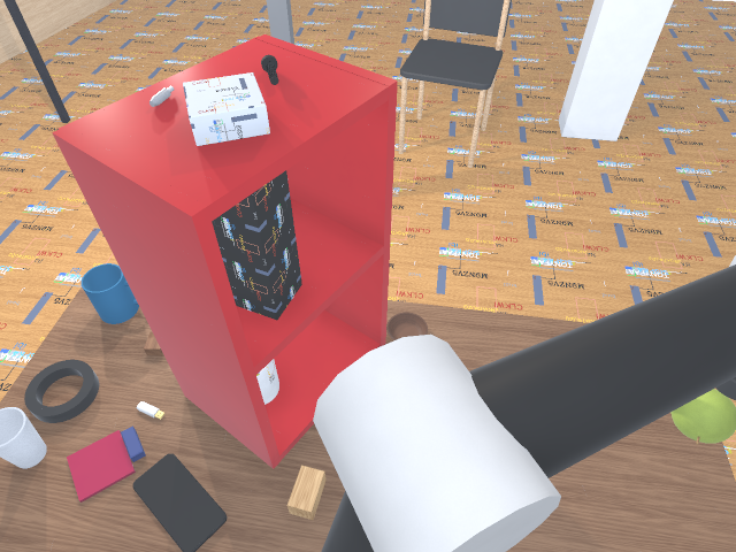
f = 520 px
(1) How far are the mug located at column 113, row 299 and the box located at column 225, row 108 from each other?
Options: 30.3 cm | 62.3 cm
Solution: 62.3 cm
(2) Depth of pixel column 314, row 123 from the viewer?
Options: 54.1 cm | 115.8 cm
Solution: 54.1 cm
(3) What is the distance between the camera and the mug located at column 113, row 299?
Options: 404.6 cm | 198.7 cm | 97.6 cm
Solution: 97.6 cm
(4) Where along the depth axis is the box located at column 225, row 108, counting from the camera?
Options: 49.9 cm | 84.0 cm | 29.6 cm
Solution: 49.9 cm
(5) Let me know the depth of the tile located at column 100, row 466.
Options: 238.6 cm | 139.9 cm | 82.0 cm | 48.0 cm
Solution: 82.0 cm
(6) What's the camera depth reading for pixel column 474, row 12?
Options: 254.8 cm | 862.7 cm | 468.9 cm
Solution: 254.8 cm
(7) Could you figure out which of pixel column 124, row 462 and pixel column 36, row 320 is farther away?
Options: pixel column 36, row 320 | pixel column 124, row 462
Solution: pixel column 36, row 320
